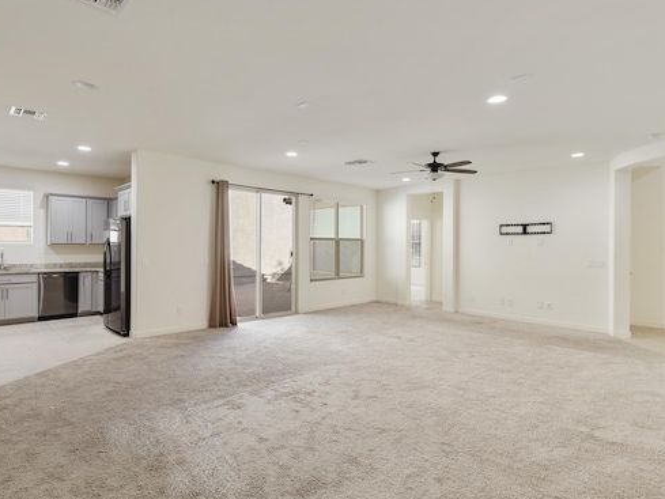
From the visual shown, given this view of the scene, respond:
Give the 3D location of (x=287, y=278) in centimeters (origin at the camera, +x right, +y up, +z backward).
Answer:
(-93, -58, -812)

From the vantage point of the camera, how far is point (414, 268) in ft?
38.5

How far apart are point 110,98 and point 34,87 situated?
587 mm

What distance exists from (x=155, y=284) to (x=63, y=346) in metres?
1.37

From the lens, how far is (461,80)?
337 centimetres

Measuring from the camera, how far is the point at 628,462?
8.37 ft

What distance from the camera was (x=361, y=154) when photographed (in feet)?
19.5

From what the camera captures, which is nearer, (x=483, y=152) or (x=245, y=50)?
(x=245, y=50)

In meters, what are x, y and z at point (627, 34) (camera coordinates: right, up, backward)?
(1.87, 1.37, -2.71)

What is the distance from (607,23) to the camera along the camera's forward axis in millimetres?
2567

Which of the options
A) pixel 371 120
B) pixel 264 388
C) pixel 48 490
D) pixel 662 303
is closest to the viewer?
pixel 48 490

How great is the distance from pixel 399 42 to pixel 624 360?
14.7ft

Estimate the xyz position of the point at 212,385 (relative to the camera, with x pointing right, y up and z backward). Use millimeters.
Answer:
(-1129, -1277, -3709)

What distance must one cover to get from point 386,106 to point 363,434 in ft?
9.56

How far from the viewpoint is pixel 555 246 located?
7.04m

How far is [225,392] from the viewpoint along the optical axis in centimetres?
354

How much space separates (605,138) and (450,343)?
3.18 metres

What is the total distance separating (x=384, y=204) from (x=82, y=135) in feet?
20.9

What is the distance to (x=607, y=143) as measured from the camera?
546 centimetres

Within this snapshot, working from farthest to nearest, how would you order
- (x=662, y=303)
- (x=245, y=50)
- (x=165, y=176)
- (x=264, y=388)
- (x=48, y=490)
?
(x=662, y=303)
(x=165, y=176)
(x=264, y=388)
(x=245, y=50)
(x=48, y=490)

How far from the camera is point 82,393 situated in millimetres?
3406

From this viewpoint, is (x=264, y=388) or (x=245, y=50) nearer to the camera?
(x=245, y=50)

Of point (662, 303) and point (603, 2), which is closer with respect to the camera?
point (603, 2)
